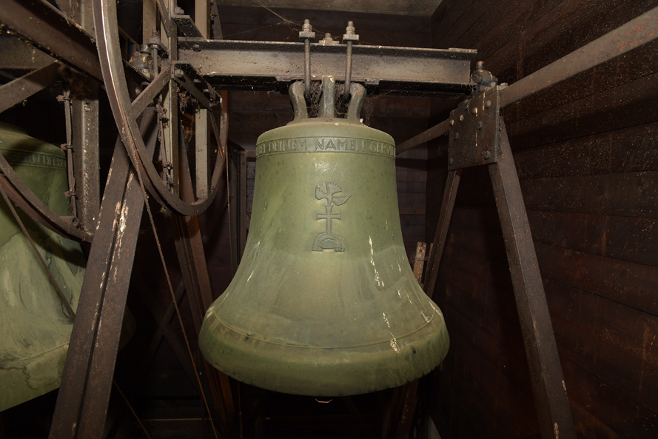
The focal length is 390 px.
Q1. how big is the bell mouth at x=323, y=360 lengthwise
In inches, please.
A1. 32.5 inches

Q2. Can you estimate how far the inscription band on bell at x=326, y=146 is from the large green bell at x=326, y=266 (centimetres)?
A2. 47.3 centimetres

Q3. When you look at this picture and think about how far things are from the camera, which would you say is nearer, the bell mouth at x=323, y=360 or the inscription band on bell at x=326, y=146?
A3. the bell mouth

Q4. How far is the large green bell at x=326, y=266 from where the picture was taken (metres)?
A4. 1.526 metres

